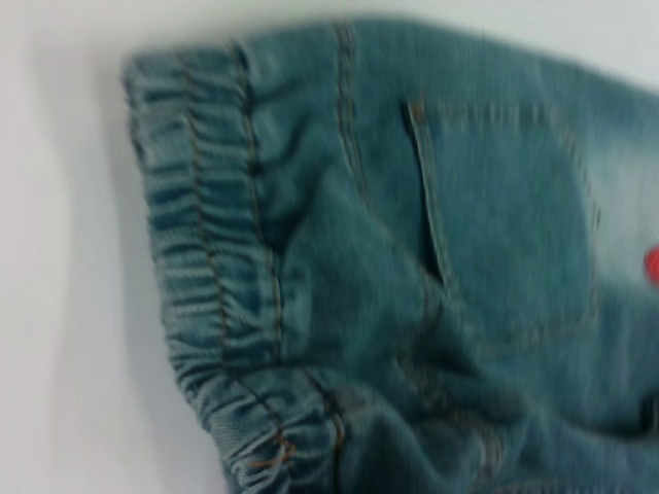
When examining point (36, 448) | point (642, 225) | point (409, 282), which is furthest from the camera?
point (642, 225)

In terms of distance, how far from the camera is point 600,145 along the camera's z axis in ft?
1.130

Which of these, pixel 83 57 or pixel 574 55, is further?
pixel 574 55

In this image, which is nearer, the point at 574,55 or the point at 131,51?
the point at 131,51

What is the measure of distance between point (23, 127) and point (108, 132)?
2.6 cm

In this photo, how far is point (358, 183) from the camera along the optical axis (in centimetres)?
25.2

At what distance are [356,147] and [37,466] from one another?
161 millimetres

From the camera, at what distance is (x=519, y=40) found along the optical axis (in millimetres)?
356

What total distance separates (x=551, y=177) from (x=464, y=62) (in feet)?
0.239

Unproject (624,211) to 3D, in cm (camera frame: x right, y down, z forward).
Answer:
(16.3, -2.1, 34.3)

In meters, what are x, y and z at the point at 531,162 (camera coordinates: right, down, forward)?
(0.105, -0.044, 0.316)

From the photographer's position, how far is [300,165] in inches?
9.25

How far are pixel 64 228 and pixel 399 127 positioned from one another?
14.6 centimetres

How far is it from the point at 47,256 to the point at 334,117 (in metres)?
0.120

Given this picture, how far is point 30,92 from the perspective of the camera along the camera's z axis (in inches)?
7.92

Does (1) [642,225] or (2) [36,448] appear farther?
(1) [642,225]

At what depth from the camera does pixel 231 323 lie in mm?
207

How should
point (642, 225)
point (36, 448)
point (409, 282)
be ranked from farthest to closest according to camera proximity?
point (642, 225), point (409, 282), point (36, 448)

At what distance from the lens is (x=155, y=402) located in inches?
8.02

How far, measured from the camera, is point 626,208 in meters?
0.344

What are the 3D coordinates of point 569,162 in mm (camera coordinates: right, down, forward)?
(128, -46, 328)

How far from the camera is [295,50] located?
9.74 inches

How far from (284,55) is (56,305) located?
0.409 ft
